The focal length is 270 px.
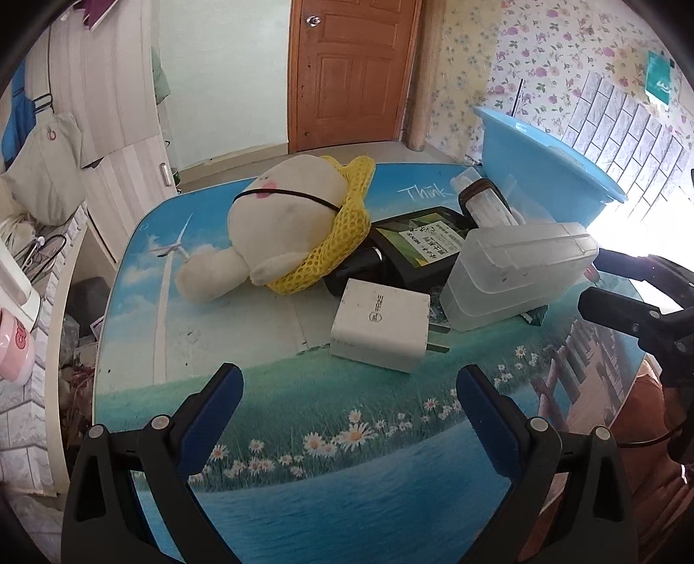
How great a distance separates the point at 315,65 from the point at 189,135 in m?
0.808

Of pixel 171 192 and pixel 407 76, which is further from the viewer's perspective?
pixel 407 76

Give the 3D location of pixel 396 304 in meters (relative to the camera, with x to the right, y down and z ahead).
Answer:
(0.023, 0.007, 0.129)

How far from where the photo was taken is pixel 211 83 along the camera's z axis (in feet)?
3.010

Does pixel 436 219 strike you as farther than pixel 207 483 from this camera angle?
Yes

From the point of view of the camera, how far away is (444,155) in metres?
1.608

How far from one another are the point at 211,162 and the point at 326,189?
4.960 feet

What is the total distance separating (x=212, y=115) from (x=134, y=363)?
4.880ft

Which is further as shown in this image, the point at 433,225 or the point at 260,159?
the point at 260,159

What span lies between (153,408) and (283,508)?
8.5cm

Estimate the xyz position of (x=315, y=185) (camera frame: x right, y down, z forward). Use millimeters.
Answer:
(-17, -56, 132)

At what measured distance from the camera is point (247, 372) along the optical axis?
0.416ft

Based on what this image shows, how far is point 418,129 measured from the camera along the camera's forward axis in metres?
1.612

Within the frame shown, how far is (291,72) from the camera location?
1.084m

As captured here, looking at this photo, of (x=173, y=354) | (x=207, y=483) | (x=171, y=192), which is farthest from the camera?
(x=171, y=192)

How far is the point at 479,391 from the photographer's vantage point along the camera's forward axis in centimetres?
8.5

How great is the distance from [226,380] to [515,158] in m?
0.327

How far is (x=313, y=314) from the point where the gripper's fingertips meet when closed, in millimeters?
37

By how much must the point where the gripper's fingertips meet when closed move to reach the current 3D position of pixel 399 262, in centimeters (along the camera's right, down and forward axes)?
(3.0, -5.1, 2.1)

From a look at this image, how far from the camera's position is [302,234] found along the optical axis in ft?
0.411

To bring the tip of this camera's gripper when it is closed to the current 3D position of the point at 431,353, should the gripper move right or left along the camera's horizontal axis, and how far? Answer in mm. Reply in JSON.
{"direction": "right", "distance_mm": 47}

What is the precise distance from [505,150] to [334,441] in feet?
1.063

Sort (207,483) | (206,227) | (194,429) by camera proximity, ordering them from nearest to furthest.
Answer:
(194,429)
(207,483)
(206,227)

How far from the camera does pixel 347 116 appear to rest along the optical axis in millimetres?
1479

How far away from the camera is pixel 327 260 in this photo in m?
0.125

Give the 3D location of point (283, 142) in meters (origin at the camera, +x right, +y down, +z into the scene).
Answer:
(-0.398, -0.911, 1.422)

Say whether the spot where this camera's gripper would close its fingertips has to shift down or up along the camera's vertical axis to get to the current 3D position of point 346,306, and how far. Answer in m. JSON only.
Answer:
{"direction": "up", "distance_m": 0.027}
